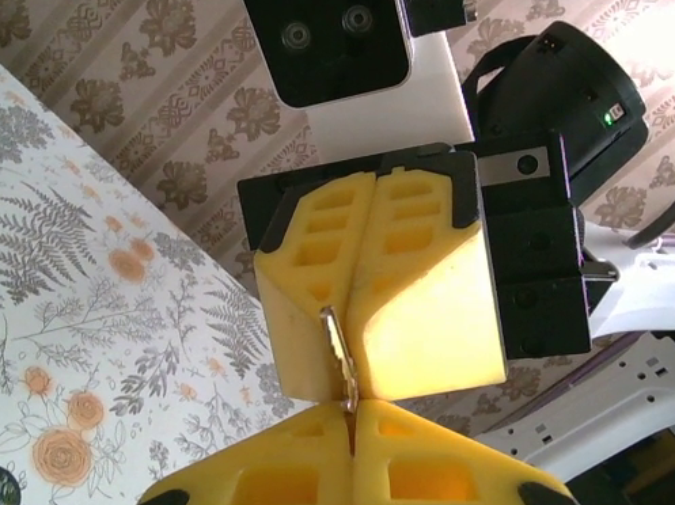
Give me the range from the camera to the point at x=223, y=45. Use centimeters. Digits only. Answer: 62.2
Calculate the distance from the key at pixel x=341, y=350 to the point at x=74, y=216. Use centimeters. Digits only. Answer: 49.5
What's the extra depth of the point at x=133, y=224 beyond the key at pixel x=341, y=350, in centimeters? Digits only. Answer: 49.2
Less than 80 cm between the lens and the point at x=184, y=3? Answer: yep
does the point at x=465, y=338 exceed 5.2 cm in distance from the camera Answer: yep
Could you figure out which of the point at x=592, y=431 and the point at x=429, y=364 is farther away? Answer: point at x=592, y=431
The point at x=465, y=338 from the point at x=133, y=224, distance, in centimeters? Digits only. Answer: 54.3
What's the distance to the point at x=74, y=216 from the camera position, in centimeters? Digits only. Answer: 50.9
